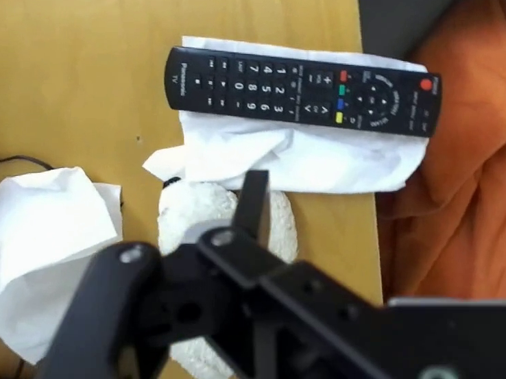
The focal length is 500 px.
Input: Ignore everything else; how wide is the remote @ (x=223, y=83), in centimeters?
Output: 4.8cm
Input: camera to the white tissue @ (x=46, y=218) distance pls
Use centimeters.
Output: 40.4cm
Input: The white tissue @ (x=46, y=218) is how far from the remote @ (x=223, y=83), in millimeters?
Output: 181mm
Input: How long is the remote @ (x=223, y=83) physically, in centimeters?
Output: 21.1cm
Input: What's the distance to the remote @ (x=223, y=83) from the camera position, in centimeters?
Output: 38.4cm
